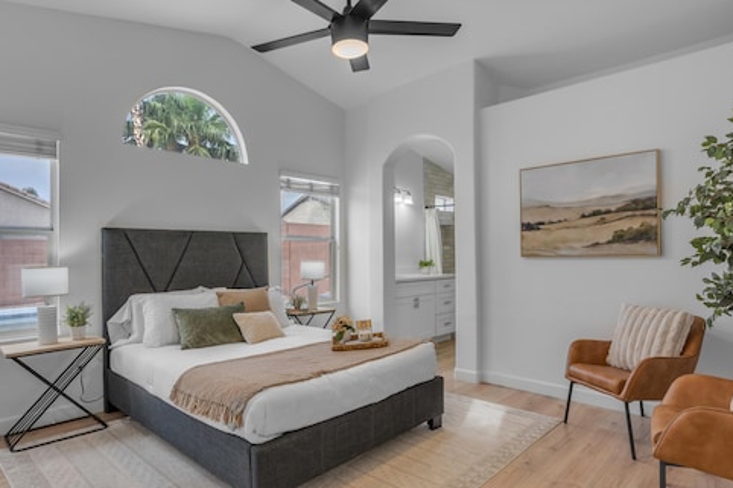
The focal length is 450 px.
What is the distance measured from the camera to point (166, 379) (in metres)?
2.77

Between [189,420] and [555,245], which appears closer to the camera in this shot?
[189,420]

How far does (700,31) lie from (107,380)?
18.5 ft

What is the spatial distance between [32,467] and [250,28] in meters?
3.88

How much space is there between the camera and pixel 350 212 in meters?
5.70

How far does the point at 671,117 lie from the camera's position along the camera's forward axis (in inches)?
139

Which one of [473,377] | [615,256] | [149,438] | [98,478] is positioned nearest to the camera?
[98,478]

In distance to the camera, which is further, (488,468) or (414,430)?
(414,430)

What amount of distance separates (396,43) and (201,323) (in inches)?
121

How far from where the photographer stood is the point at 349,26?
2623mm

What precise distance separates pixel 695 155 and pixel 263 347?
3503mm

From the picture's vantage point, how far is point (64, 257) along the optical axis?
11.3 feet

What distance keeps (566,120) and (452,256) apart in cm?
379

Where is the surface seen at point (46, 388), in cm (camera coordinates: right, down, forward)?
(-248, 112, 336)

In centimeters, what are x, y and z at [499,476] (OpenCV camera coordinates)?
(78, 138, 266)

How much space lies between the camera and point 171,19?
3.93 metres

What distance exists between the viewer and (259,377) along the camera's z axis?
2.44 m

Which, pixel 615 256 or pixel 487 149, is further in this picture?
pixel 487 149

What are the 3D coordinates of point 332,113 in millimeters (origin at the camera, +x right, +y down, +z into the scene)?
(-437, -1635, 5660)

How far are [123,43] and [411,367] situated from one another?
3605mm

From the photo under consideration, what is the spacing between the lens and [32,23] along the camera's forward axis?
11.0ft

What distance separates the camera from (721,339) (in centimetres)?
336

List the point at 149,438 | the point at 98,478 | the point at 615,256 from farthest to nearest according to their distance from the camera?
the point at 615,256 > the point at 149,438 > the point at 98,478
